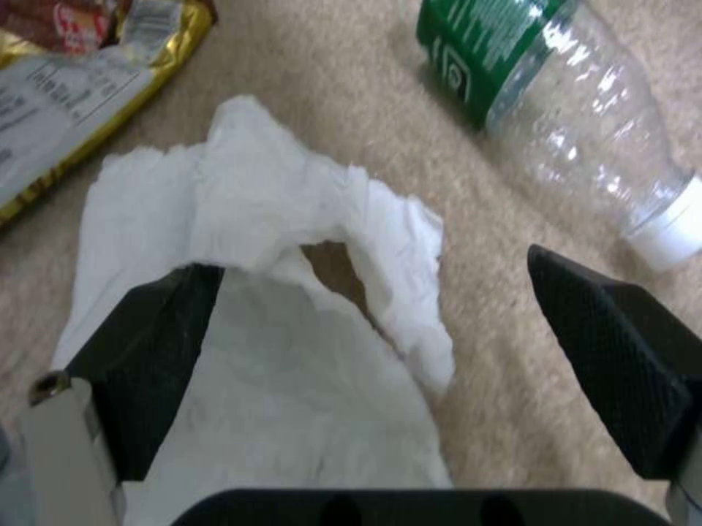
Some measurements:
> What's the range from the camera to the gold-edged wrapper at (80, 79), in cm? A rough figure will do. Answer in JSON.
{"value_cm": 15}
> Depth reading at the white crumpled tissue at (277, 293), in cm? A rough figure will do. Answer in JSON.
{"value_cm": 13}
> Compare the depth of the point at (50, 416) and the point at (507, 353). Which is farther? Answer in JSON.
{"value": "point at (507, 353)"}
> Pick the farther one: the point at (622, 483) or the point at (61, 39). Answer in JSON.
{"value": "point at (61, 39)"}
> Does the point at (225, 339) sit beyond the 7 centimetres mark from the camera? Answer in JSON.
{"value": true}
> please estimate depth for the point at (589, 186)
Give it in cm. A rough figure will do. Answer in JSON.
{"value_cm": 15}
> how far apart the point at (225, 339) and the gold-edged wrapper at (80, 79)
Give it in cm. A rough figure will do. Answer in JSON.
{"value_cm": 11}
